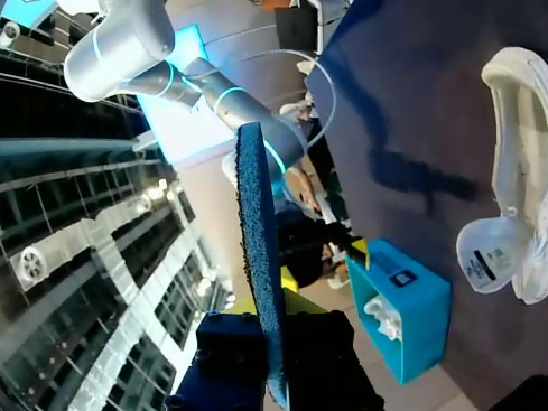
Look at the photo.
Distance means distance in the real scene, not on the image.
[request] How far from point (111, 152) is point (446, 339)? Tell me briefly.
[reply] The distance is about 20.3 ft.
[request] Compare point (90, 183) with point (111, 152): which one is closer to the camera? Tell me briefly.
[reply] Point (90, 183) is closer to the camera.
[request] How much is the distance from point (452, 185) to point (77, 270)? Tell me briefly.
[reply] Looks like 14.9 ft.
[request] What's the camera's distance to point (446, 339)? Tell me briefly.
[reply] Roughly 1.4 ft.
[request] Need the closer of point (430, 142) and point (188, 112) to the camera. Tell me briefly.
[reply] That's point (430, 142).
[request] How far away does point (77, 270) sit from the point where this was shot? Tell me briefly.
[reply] The depth is 9.3 ft.
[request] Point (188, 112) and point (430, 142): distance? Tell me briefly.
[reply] Around 5.9 ft.
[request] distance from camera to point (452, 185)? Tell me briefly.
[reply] 1.1 ft, roughly.
